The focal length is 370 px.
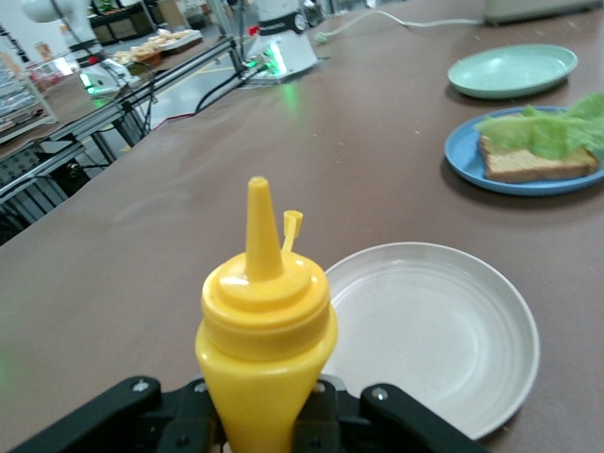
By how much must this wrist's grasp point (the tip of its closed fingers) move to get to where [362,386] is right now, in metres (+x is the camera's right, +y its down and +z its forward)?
(0.058, 0.069, 0.132)

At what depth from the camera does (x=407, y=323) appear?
1.082ft

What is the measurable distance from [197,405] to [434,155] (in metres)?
0.512

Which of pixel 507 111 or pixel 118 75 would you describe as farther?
pixel 118 75

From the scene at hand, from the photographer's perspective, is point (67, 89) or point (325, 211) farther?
point (67, 89)

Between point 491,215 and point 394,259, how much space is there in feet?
0.434

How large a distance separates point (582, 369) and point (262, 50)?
1010mm

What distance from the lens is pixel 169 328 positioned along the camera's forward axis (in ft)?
1.342

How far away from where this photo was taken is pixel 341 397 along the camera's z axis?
0.371ft

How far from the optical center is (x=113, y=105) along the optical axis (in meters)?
1.452

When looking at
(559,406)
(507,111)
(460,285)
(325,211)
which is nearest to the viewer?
(559,406)

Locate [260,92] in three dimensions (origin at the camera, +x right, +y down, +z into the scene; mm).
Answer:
(-122, -375, 999)

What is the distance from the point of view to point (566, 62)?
1.996ft

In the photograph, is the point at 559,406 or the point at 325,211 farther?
the point at 325,211

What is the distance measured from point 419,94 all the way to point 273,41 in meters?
0.478

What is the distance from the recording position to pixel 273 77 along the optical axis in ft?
3.321

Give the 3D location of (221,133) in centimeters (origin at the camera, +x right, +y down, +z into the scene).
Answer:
(-18.9, -21.6, 82.8)

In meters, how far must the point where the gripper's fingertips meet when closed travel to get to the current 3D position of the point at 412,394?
0.165

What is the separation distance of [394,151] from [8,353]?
59.3 centimetres

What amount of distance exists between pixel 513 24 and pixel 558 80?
1.430 ft

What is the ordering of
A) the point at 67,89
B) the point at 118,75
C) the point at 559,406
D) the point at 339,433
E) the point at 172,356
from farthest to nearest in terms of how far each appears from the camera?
1. the point at 67,89
2. the point at 118,75
3. the point at 172,356
4. the point at 559,406
5. the point at 339,433

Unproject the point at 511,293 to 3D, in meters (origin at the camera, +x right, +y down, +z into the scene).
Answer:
(0.173, 0.054, 0.303)

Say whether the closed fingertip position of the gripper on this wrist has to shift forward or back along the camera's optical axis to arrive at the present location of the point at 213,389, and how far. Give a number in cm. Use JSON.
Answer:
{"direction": "back", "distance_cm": 6.2}

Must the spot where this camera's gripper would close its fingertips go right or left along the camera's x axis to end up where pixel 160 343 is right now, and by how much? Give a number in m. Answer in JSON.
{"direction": "left", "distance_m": 0.145}

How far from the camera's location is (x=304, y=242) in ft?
1.517

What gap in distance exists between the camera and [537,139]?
1.460 ft

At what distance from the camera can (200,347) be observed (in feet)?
0.337
